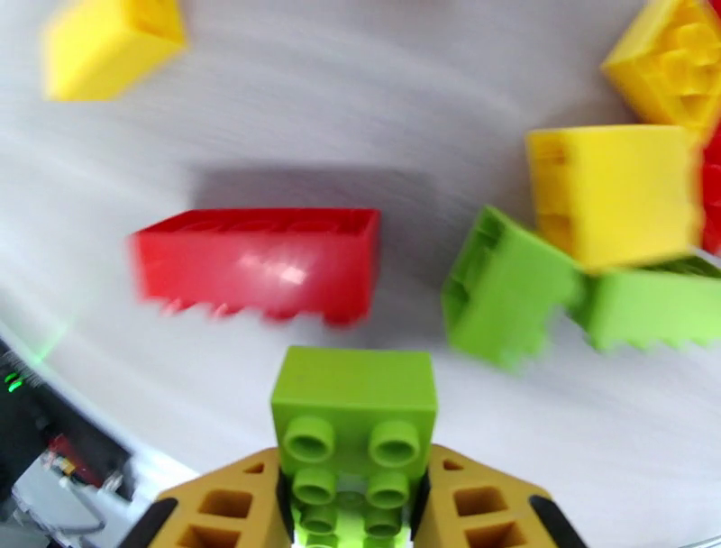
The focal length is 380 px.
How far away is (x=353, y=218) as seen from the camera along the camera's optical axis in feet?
0.321

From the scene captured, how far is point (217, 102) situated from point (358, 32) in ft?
0.153

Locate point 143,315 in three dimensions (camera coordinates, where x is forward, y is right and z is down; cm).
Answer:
(13.2, -8.5, 1.5)

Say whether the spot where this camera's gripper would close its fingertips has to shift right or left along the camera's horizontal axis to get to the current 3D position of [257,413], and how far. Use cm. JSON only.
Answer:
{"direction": "left", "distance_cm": 4.2}

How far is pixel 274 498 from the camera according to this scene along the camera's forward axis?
0.066m

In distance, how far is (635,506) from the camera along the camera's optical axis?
0.137 m

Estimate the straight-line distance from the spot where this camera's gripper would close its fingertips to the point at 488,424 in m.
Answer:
0.058

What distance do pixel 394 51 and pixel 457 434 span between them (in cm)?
12.9

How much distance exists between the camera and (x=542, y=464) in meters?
0.130

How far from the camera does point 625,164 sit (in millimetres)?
63

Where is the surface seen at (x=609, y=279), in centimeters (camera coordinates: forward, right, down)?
(7.2, 5.7, 0.0)

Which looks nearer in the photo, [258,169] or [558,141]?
[558,141]

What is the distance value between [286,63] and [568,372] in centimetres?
13.4

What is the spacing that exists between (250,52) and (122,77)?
0.044 m

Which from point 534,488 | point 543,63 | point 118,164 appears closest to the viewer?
point 534,488

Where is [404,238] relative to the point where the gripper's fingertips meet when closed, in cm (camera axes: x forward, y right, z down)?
(1.8, 1.1, -6.0)

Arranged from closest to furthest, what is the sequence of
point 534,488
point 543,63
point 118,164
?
point 534,488 < point 543,63 < point 118,164

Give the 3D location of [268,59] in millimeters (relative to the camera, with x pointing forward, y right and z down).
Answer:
(94, -26, -63)

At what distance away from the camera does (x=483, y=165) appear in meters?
0.097

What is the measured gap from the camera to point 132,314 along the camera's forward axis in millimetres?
133

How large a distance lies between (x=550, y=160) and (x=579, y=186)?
0.053 feet

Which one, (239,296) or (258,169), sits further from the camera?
(258,169)

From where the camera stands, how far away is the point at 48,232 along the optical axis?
128 millimetres

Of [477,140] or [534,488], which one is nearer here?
[534,488]

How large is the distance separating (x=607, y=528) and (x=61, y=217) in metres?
0.333

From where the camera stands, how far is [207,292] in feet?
0.286

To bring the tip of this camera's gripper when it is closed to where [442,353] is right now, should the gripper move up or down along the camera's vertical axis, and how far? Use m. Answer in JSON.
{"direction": "up", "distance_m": 0.025}
